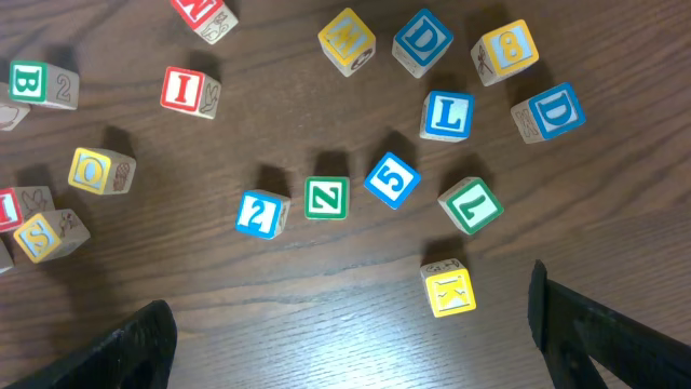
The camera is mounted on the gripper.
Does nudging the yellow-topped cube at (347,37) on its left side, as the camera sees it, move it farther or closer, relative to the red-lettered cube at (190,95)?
Farther.
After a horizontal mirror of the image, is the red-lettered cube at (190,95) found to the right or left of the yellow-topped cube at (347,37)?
Right.
